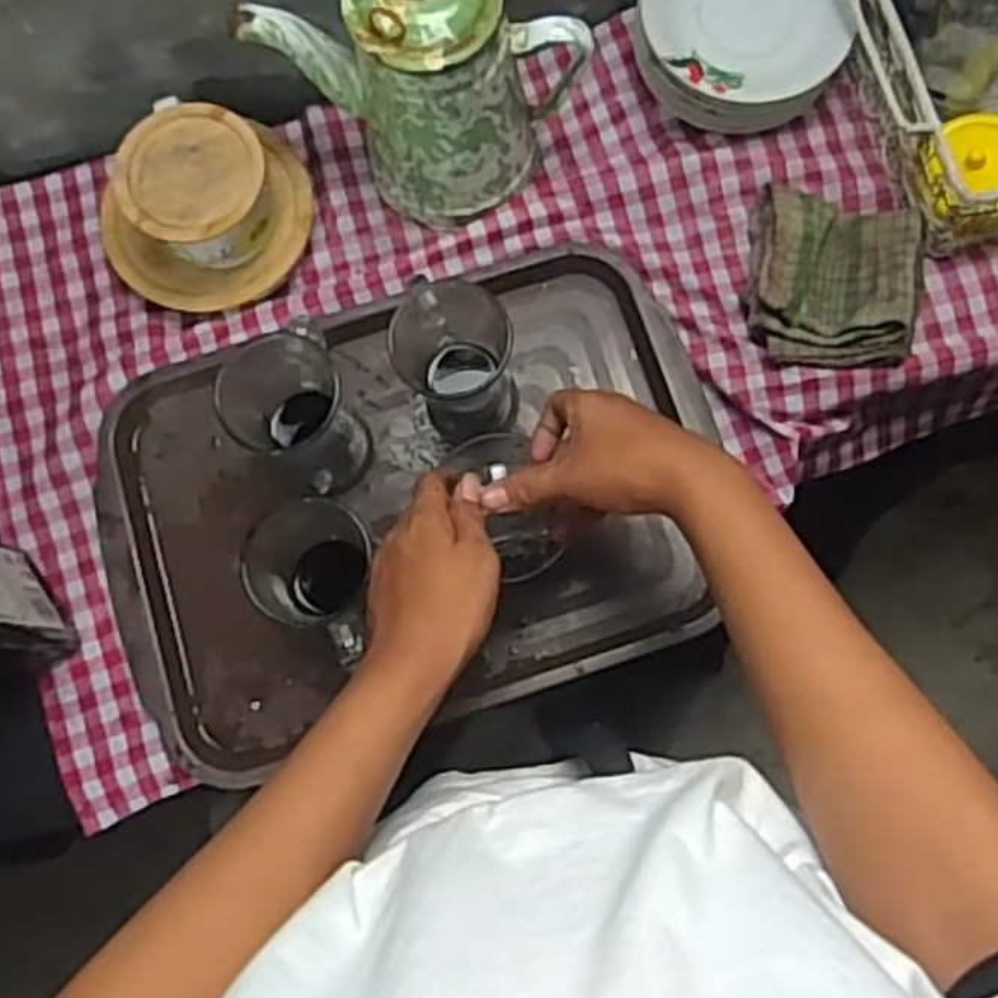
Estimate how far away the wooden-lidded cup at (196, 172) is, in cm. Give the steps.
Endpoints: (200, 103), (200, 264)
Real size ≈ 11.4 cm
Size in pixels = 264 - 103 = 161 px
Focal length ≈ 1010 px
Distance = focal length × real size / size in pixels = 1010 × 11.4 / 161 = 71.5 cm
